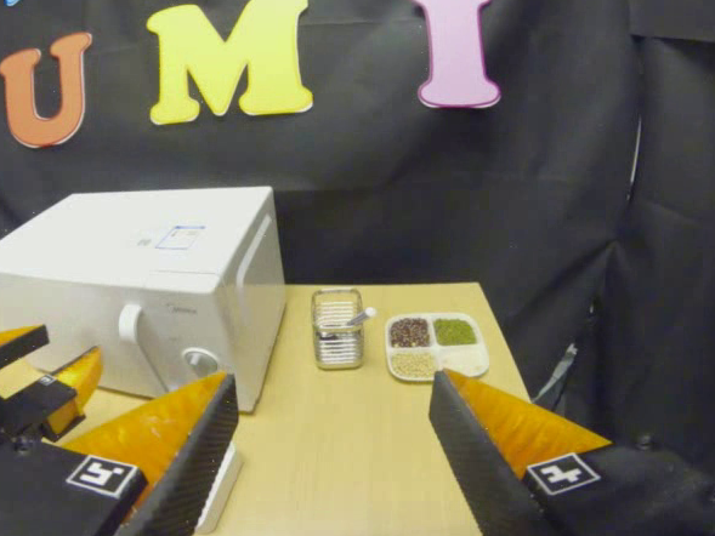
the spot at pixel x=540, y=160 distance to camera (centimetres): 73.4
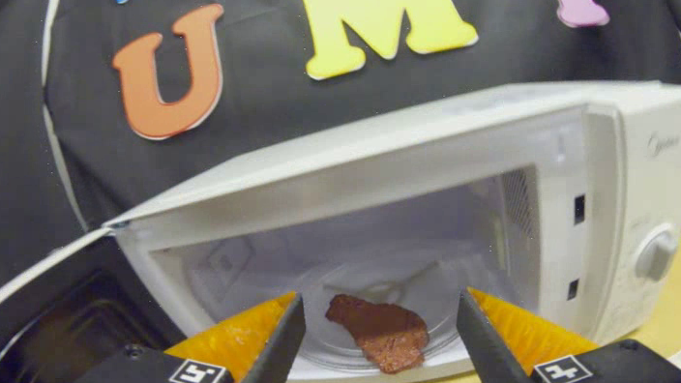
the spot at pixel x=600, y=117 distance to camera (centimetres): 12.3
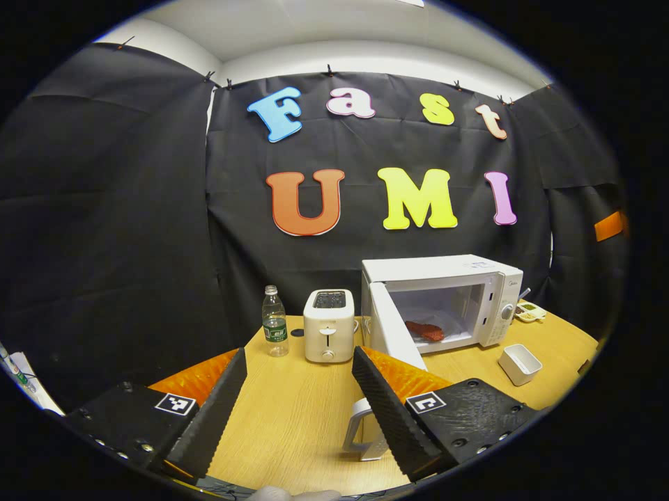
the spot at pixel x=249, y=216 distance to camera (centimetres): 80.2
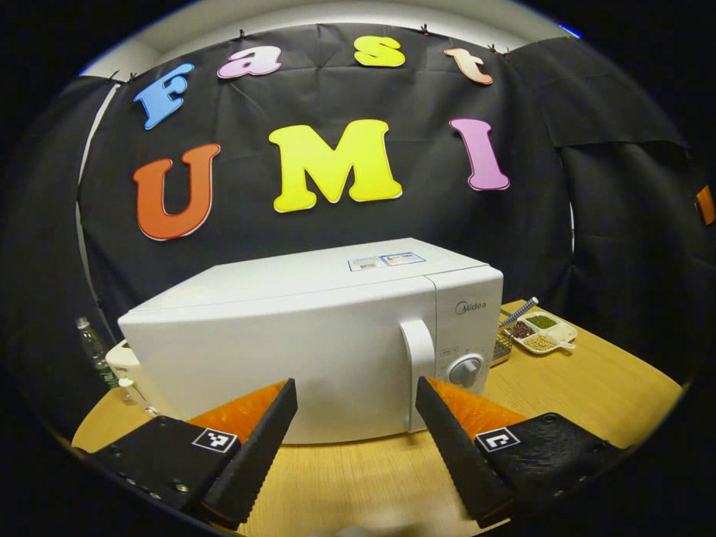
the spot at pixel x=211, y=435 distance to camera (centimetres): 5.9
